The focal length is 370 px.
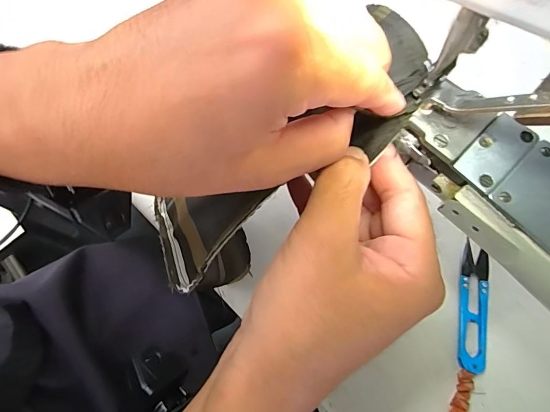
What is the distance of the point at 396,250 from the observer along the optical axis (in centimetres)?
16.4

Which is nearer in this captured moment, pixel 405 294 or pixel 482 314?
pixel 405 294

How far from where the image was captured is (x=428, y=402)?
10.39 inches

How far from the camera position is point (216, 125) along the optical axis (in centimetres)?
11.4

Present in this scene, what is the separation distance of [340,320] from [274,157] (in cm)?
6.9

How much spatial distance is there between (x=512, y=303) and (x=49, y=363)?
1.370 feet

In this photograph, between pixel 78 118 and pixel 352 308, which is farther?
pixel 352 308

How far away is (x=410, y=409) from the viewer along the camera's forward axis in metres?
0.27

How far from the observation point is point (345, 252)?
0.15 m

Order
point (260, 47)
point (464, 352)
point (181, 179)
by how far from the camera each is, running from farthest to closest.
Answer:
point (464, 352) > point (181, 179) > point (260, 47)

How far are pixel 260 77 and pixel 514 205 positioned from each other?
0.14 m

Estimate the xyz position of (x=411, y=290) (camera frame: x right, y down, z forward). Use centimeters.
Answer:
(5.7, 3.5, 15.4)

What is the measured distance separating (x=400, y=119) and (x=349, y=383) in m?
0.20

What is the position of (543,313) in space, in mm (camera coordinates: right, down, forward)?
(207, 83, 283)

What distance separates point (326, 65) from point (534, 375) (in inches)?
11.19

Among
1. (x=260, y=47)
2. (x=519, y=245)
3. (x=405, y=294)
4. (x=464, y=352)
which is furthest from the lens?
(x=464, y=352)

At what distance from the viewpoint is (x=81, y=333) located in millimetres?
374

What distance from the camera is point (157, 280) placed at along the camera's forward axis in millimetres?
406

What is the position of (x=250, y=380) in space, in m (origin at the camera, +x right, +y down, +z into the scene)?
(-0.010, 0.072, 0.152)

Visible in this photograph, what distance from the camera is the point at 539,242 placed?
6.60 inches

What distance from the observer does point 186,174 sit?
12.8 cm

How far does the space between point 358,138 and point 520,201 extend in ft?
0.27
